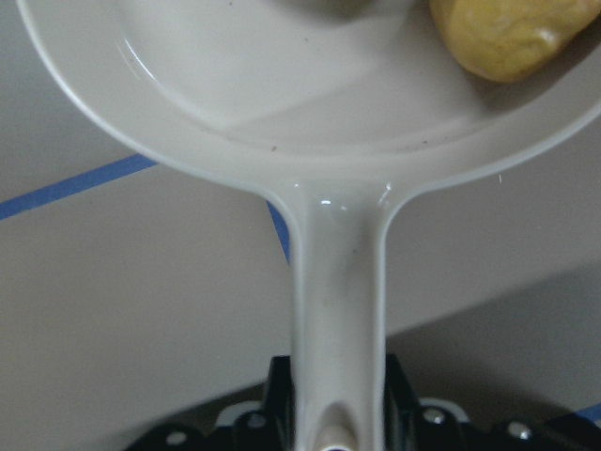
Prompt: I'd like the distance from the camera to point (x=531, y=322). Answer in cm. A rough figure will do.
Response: 26 centimeters

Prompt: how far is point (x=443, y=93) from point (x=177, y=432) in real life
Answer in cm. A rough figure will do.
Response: 16 centimeters

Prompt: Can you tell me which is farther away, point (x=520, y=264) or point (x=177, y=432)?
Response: point (x=520, y=264)

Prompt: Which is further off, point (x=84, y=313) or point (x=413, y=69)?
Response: point (x=84, y=313)

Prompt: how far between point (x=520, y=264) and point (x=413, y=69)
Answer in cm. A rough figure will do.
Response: 14 centimeters

